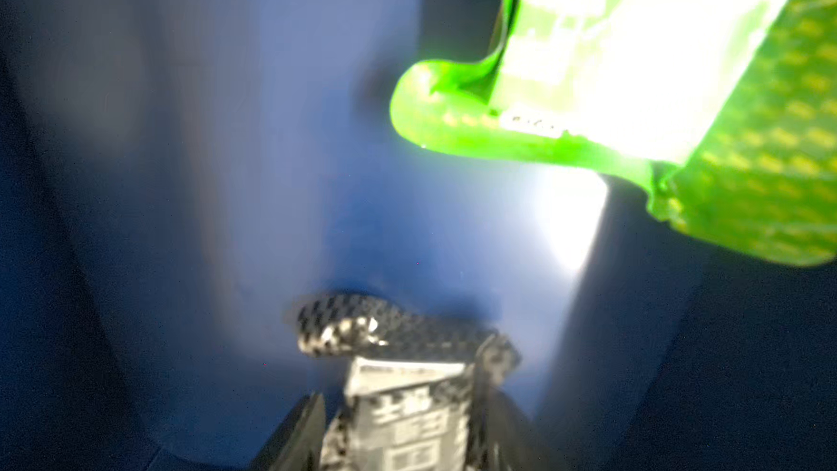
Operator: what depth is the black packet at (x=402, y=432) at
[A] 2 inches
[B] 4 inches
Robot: B
